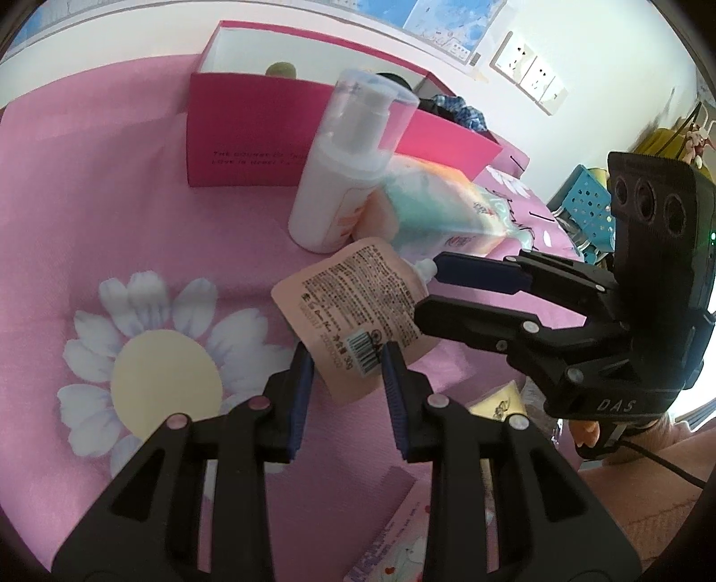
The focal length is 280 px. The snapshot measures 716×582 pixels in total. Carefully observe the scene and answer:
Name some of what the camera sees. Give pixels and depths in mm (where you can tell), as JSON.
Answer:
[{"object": "white plastic pump bottle", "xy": [341, 178], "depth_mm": 138}, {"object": "peach spouted film pouch", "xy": [358, 313]}]

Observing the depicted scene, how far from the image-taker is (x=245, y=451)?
0.056 m

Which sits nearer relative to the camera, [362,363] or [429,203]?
[362,363]

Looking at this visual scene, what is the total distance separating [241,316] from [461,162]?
23.2cm

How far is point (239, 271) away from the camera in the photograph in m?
0.155

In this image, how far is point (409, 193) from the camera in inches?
6.46

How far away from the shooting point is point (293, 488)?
10.2cm

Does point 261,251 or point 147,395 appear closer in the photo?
point 147,395

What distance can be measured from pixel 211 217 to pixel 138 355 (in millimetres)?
103

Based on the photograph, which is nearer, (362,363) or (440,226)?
(362,363)

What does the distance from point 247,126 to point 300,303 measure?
121 millimetres

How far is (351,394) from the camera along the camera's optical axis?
12.1cm

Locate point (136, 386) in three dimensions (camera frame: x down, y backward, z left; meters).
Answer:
(0.050, -0.097, 0.103)

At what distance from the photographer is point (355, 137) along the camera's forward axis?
125 millimetres

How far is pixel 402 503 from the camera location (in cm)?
10.9

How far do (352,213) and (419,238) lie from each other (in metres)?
0.044

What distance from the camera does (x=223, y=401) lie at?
0.374 feet

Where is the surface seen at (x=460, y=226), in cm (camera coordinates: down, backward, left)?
(-3.8, -17.5, -7.7)
